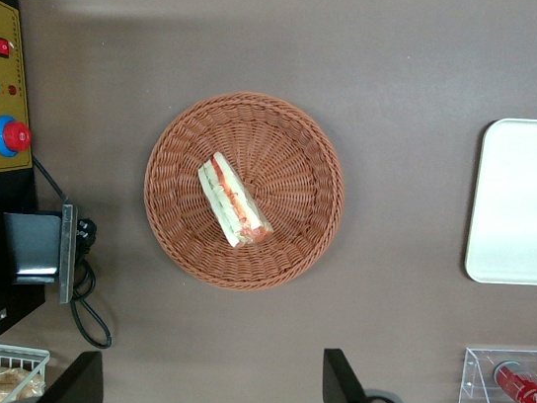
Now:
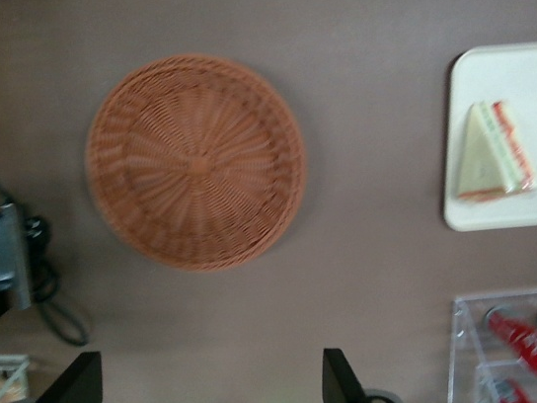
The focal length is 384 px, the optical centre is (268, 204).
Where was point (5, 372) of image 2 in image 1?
[29, 364]
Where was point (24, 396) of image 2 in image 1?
[40, 391]
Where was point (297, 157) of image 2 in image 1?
[337, 195]
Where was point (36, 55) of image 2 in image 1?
[114, 76]
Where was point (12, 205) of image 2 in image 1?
[71, 206]
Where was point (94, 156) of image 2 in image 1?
[152, 171]
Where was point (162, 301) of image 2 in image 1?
[188, 314]
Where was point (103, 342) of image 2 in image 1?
[124, 347]
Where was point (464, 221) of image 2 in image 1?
[483, 273]
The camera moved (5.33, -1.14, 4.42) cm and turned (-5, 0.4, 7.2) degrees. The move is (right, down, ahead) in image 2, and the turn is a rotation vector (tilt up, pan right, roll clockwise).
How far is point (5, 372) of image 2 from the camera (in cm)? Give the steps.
Same point in image 1: (29, 364)
Lens distortion: small
With the camera's turn undone = (29, 364) rotated by (5, -0.4, -7.2) degrees = (53, 354)
Disparity in x = 53 - 5 = 48 px
Pixels from centre = 53 - 268 = -215 px
Depth = (focal length * move right - pixels from centre * move ahead) / disparity = (384 * 5.33 - (-215) * 4.42) / 48 = (2046.72 - (-950.3)) / 48 = 2997.02 / 48 = 62.4 cm
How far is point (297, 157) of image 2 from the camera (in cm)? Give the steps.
Same point in image 1: (337, 195)
Lens distortion: small
With the camera's turn undone = (337, 195) rotated by (5, -0.4, -7.2) degrees = (331, 153)
Disparity in x = 331 - 297 = 34 px
Pixels from centre = 331 - 268 = 63 px
Depth = (focal length * move right - pixels from centre * move ahead) / disparity = (384 * 5.33 - 63 * 4.42) / 34 = (2046.72 - 278.46) / 34 = 1768.26 / 34 = 52.0 cm
